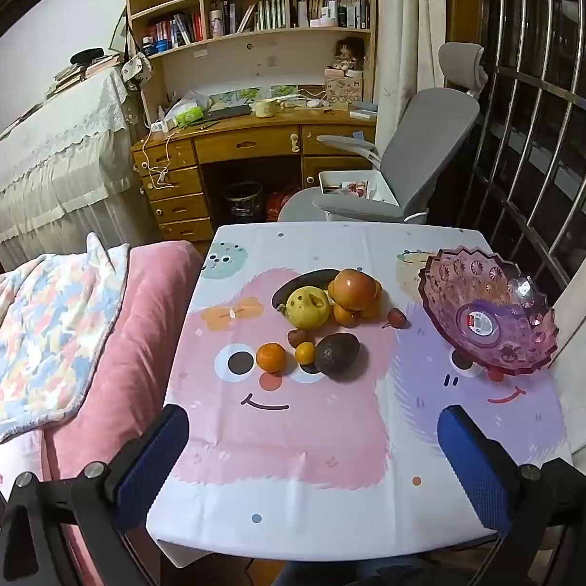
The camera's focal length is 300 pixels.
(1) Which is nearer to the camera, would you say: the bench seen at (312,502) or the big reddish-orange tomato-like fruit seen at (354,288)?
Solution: The bench sits closer.
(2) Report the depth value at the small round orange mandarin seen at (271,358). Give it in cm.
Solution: The small round orange mandarin seen at (271,358) sits about 42 cm away.
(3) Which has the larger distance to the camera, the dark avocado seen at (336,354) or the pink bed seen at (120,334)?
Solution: The pink bed, I'd say.
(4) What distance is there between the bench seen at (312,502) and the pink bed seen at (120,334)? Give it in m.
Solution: Estimated: 0.62 m.
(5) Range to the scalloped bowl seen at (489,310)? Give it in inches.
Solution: That's 20 in.
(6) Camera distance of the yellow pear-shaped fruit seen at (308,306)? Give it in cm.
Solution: Its depth is about 44 cm.
